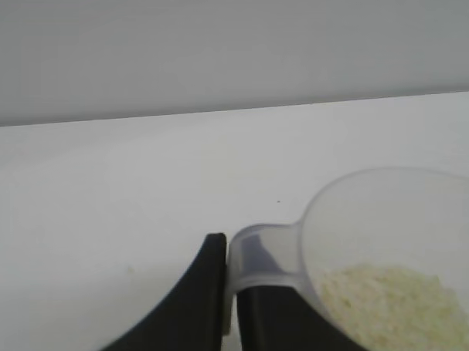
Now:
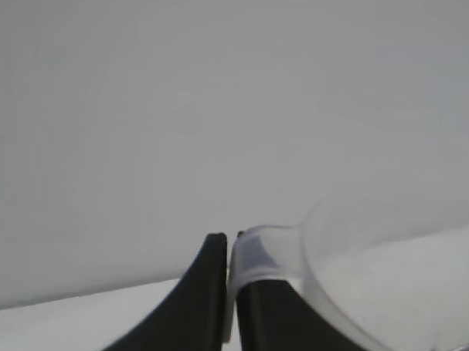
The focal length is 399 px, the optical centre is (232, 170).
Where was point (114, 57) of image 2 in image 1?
out of view
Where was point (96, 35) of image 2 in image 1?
out of view
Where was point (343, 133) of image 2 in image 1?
out of view
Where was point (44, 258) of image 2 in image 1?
[171, 25]
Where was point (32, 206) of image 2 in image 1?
out of view
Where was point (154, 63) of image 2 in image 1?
out of view
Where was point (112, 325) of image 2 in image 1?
[263, 130]
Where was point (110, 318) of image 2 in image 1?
[255, 123]
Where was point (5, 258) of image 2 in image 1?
[116, 14]
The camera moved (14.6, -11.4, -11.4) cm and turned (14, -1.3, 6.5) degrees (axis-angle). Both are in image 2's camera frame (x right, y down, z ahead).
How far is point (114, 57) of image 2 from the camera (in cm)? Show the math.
Same point in image 1: out of view, so can't triangulate
Estimated depth ≈ 33.6 cm
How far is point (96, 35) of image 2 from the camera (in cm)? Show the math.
Same point in image 1: out of view, so can't triangulate
Estimated depth ≈ 32.7 cm
